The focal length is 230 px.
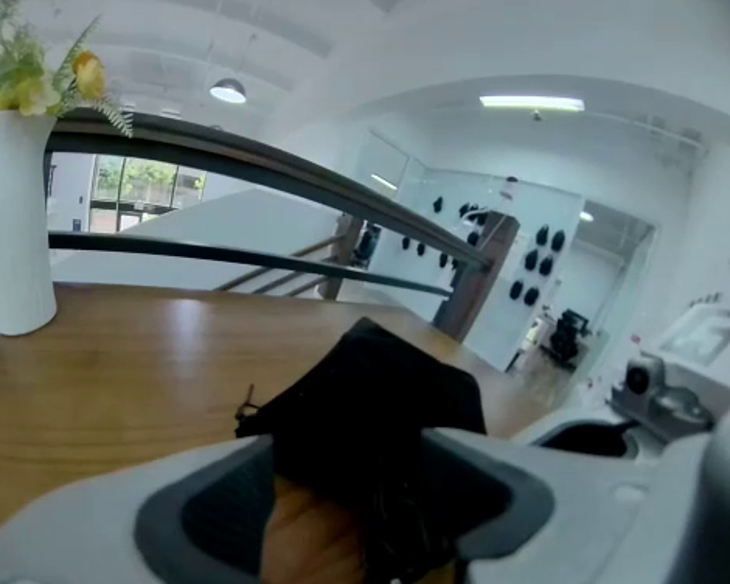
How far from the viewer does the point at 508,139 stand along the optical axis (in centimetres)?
286.4

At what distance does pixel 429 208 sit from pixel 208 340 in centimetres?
399.1

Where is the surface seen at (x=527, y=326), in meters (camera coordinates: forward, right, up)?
(2.755, 2.120, -0.407)

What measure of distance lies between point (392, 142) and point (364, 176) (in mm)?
692

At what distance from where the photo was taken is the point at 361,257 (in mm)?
4151

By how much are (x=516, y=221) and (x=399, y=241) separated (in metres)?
2.815

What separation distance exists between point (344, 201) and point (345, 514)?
58.2 centimetres

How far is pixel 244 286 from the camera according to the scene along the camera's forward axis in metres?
1.781

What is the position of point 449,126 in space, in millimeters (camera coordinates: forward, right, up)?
(3410, 1407, 2705)

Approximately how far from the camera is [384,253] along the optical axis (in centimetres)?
401.7

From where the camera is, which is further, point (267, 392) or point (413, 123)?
point (413, 123)

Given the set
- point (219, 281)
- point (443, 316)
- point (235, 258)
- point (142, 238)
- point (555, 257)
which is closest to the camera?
point (142, 238)

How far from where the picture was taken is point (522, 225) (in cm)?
284.4

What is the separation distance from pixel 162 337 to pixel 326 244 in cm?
203.1

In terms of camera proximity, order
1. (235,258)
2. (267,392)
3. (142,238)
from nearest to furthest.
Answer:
(267,392) < (142,238) < (235,258)

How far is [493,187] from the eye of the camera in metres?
3.118

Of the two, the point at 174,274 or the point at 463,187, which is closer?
the point at 174,274

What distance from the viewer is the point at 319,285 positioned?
2.319 meters

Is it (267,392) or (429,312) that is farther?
(429,312)

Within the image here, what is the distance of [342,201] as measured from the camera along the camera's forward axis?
558 mm

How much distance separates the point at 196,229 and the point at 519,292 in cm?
354.0

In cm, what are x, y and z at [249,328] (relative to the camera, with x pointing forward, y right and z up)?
(32.0, -17.2, -5.2)

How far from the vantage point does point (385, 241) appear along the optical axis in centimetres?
405.6
